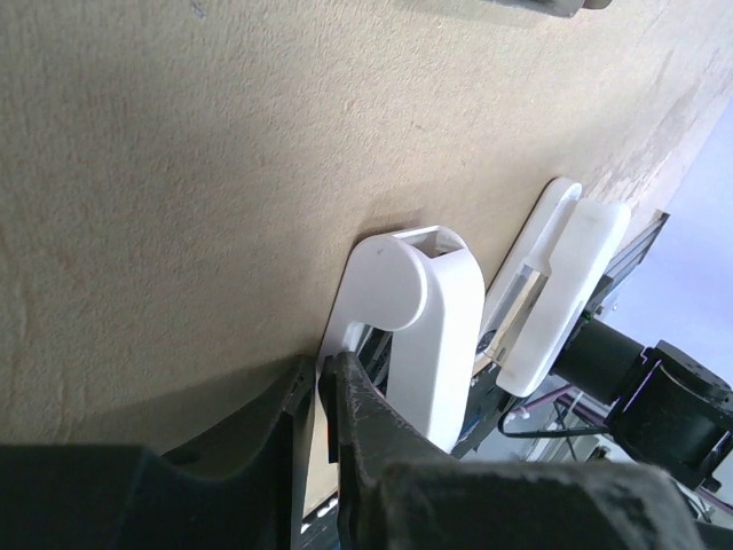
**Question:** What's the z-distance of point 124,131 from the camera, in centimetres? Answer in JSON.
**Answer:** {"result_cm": 7.3}

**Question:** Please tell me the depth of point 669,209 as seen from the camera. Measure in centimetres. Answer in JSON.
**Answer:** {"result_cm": 64.4}

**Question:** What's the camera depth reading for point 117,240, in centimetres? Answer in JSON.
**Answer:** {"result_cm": 8.1}

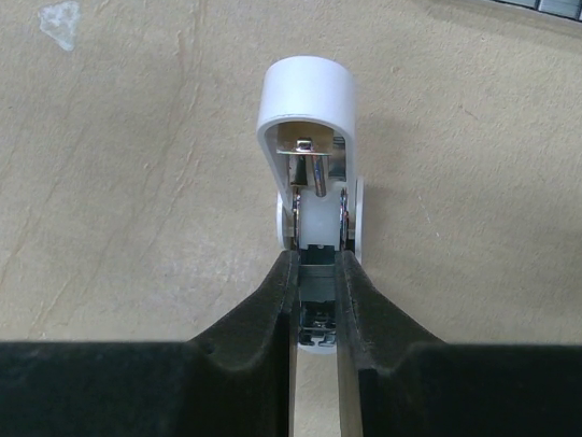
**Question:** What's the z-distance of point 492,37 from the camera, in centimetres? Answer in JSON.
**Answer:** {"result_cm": 15.3}

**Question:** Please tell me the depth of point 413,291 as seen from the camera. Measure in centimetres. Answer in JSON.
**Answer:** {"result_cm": 17.0}

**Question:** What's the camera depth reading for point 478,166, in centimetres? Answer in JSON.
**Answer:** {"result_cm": 16.0}

